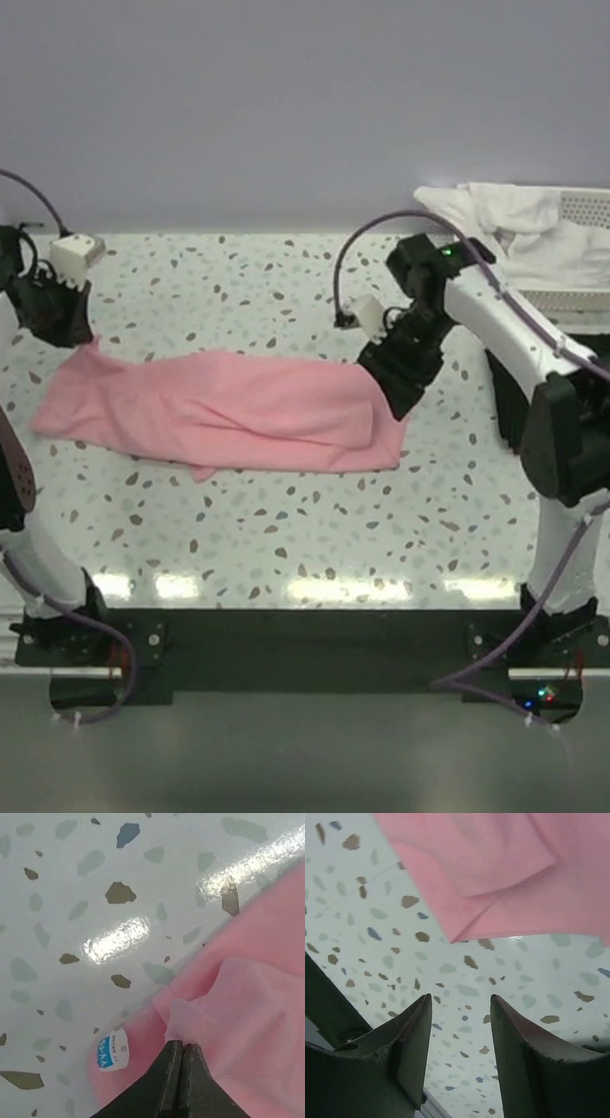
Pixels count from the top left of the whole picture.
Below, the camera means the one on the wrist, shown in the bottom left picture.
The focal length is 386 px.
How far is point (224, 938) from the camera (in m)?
0.26
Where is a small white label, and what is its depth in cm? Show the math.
Location: (112, 1050)
Edges: (109, 1033), (115, 1070)
Apparent size = sqrt((115 - 109)**2 + (1070 - 1033)**2) = 37 px
Actual size ~ 2.4 cm
Distance = focal length * actual size / apparent size = 386 * 2.4 / 37 = 25.0 cm
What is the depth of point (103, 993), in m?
0.27
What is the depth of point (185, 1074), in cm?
10.8
